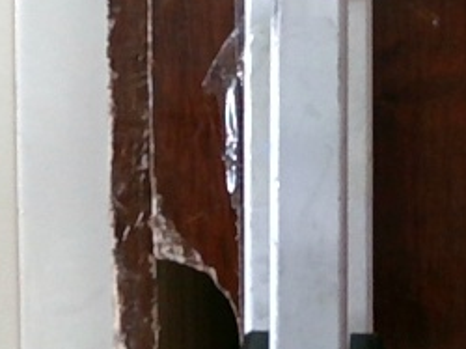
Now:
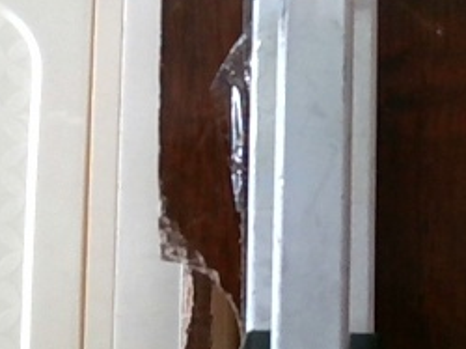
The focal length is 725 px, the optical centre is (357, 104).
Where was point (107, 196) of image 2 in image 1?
[2, 226]
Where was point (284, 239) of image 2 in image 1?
moved
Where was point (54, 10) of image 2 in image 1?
out of view
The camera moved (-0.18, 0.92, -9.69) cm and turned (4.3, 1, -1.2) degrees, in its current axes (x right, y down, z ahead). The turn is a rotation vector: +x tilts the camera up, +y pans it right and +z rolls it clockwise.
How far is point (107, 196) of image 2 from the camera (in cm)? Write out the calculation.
In image 1: (2, 226)
Lens distortion: small
Without the rotation = (2, 226) rotated by (-4.3, -1, 1.2) degrees = (-23, 276)
Shift in x = -23 - 107 = -130 px
Pixels from centre = -23 - 357 = -380 px
Depth = (focal length · move right - pixels from centre · move ahead) / shift = (725 · (-0.18) - (-380) · (-9.69)) / (-130) = (-130.5 - 3682.2) / (-130) = -3812.7 / (-130) = 29.3 cm
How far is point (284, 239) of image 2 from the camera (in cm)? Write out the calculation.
In image 1: it moved, so can't triangulate
Depth by eye ≈ 13.4 cm
